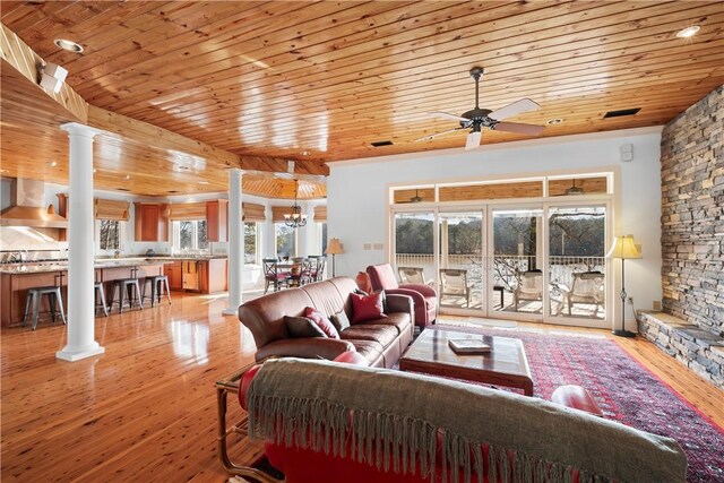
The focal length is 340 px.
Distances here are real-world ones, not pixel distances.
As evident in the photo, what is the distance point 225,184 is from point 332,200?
317cm

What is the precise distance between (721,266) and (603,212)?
1.87 m

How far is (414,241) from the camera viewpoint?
6.45 m

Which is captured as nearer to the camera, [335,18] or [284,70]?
[335,18]

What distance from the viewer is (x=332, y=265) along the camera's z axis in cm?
706

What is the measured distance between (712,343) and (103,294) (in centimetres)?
827

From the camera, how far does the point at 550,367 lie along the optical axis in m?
3.57

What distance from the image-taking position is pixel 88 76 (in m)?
3.20

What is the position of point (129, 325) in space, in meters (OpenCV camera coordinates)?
(-3.66, 1.32, 5.28)

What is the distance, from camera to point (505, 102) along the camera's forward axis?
12.7 feet

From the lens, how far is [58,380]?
3273 mm

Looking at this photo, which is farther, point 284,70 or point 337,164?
point 337,164

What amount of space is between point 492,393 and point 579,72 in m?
3.42

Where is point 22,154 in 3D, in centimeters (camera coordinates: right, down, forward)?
(-551, -141, 544)

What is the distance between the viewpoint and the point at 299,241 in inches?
406

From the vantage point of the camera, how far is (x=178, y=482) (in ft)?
6.30

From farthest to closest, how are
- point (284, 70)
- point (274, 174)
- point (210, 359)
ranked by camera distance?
1. point (274, 174)
2. point (210, 359)
3. point (284, 70)

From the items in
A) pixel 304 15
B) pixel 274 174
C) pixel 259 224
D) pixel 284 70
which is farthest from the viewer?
pixel 259 224

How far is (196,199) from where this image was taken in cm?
966

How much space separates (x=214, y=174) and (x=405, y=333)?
216 inches

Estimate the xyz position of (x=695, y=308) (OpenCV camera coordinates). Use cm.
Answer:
(392, 79, 395)

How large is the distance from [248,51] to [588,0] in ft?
8.25
